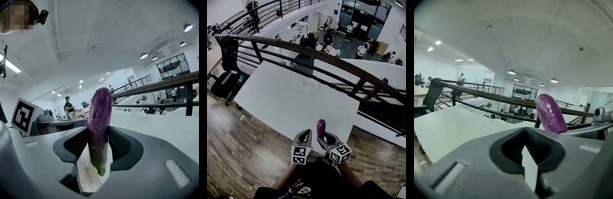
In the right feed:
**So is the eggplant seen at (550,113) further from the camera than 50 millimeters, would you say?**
yes

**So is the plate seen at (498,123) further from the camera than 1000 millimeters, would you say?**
no

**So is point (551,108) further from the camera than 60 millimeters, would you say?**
yes

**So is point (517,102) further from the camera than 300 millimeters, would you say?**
yes

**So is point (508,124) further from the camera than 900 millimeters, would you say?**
no

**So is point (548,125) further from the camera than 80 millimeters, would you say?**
yes

